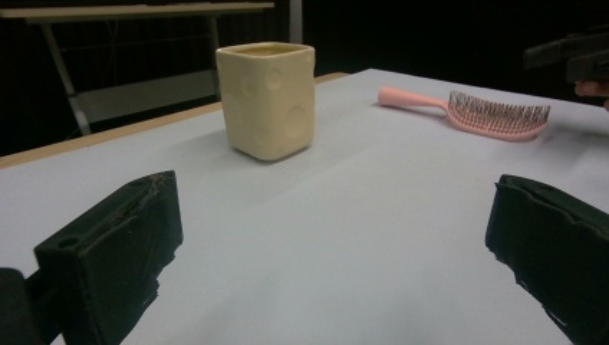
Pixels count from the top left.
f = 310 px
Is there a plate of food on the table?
No, there is no plate of food on the table.
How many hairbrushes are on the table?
Just one.
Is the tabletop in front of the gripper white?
Yes, it is.
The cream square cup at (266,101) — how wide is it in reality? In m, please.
approx. 0.098 m
